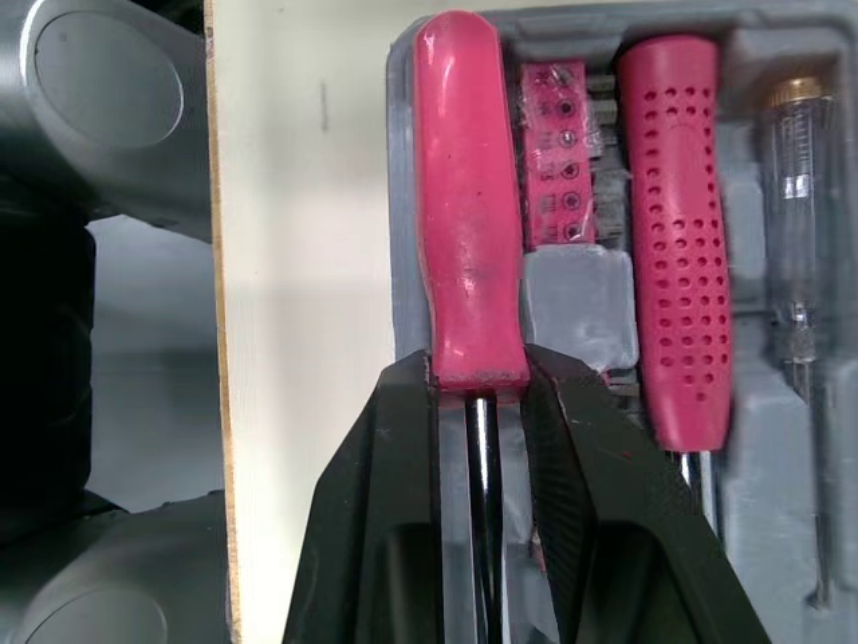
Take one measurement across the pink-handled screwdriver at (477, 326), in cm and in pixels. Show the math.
Actual size ≈ 1.5 cm
Endpoints: (433, 330), (518, 324)
Apparent size = sqrt((518 - 433)^2 + (330 - 324)^2) = 85 px
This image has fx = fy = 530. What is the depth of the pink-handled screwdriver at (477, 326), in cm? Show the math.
Distance = focal length * actual size / apparent size = 530 * 1.5 / 85 = 9.4 cm
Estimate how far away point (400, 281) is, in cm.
11.5
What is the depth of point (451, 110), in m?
0.10
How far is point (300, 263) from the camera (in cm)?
17.7
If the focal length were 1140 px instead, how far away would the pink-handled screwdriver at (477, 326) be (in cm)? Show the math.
Distance = focal length * actual size / apparent size = 1140 * 1.5 / 85 = 20.1 cm
